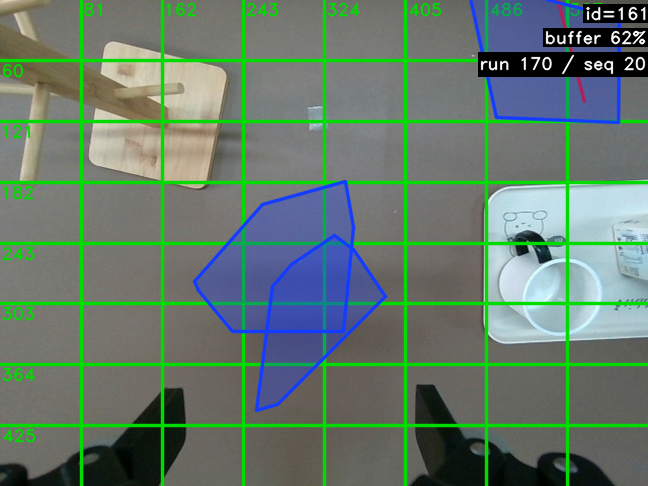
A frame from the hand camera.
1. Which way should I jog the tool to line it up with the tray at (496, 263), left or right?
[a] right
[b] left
a
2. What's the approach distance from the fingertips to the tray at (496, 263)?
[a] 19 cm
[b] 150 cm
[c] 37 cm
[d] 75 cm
c
